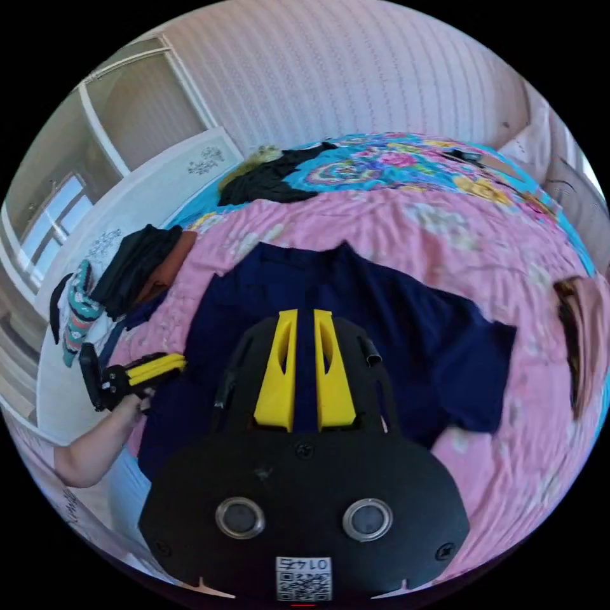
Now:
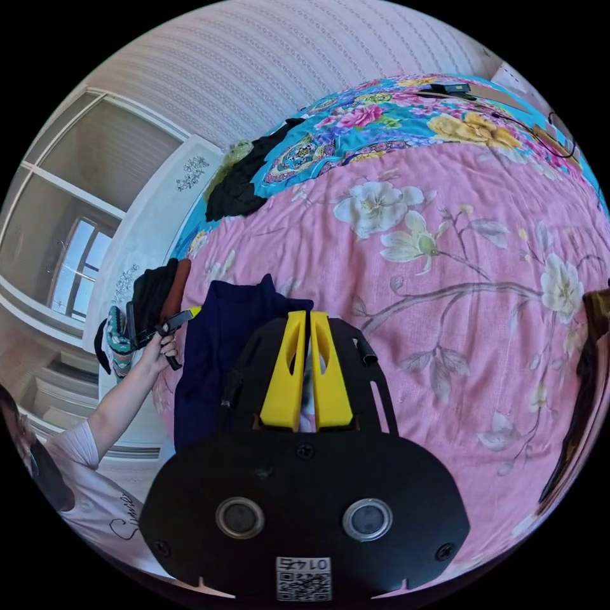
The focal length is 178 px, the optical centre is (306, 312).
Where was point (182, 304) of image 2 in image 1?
[181, 273]
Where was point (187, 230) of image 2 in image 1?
[185, 213]
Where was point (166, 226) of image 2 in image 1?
[164, 202]
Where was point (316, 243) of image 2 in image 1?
[392, 230]
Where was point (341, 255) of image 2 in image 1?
[418, 242]
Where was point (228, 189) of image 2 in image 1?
[255, 180]
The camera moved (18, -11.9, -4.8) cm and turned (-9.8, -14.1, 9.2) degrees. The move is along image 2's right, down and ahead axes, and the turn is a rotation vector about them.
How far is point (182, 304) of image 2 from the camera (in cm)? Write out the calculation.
Same point in image 1: (181, 273)
Lens distortion: too large to triangulate
Depth by eye ≈ 57.7 cm
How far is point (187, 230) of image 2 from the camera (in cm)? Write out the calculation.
Same point in image 1: (185, 213)
Lens distortion: too large to triangulate
Depth by eye ≈ 102.9 cm
